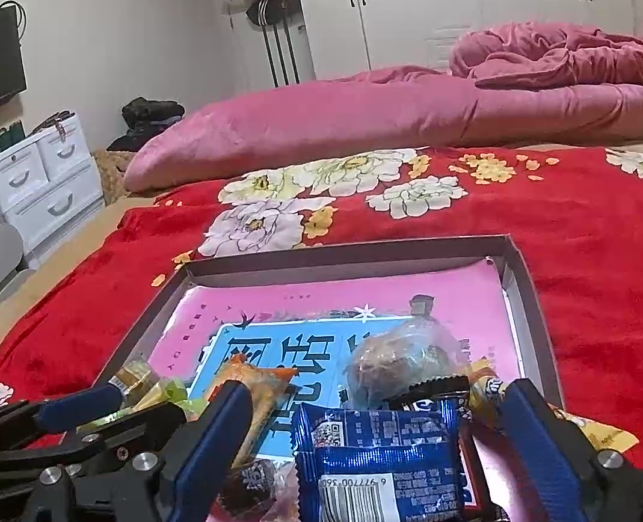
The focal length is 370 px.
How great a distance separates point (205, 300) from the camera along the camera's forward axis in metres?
0.340

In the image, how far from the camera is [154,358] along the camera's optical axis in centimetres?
29.1

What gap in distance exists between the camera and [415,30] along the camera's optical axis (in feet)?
6.968

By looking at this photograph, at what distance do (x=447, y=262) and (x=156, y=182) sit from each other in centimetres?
71.6

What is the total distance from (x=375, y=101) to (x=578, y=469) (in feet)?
2.180

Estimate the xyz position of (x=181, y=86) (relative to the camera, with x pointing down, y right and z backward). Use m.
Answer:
(-1.357, -1.136, -2.521)

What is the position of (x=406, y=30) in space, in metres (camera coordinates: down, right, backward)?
(-1.595, 0.518, -2.139)

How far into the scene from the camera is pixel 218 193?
1.922 feet

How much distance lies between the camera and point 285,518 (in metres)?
0.139

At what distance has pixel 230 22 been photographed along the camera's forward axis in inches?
113.66

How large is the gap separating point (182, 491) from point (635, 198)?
43.5 centimetres

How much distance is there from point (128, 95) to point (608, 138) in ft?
8.345

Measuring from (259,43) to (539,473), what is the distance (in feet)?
11.853

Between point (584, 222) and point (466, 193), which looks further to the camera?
point (466, 193)

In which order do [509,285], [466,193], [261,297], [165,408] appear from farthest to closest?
[466,193] → [261,297] → [509,285] → [165,408]

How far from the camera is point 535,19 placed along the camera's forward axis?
1.806 meters

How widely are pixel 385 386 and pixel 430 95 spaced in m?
0.583

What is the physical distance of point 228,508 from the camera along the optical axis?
0.496 feet

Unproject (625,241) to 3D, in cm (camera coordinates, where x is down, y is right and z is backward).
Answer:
(-2.2, 25.7, -23.8)

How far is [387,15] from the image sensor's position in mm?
2111

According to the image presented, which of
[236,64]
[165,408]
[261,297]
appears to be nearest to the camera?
[165,408]

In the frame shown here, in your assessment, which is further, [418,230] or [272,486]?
[418,230]

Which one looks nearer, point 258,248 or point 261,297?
point 261,297
